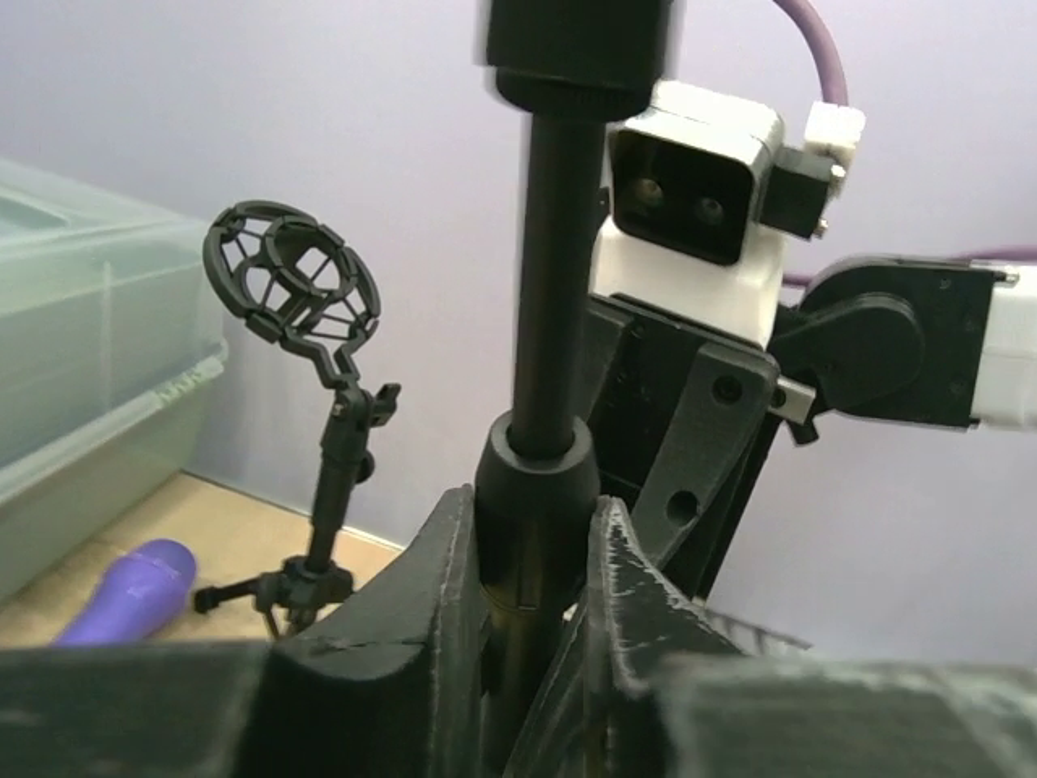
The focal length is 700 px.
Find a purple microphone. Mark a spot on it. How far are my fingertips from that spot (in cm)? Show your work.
Where the fingertips would meet: pixel (544, 508), depth ≈ 14.8 cm
Purple microphone: pixel (138, 600), depth ≈ 39.9 cm
Ahead = object depth - fingertip depth = 39.9 - 14.8 = 25.1 cm
Right of the fingertips ≈ -24.7 cm
Down from the fingertips ≈ 9.6 cm
Total distance = √(ahead² + right² + down²) = √(25.1² + (-24.7)² + 9.6²) = 36.5 cm
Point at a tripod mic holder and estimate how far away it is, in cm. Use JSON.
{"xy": [290, 279], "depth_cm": 34.8}
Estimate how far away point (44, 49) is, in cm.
57.1
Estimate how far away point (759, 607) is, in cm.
62.8
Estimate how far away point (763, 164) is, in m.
0.179
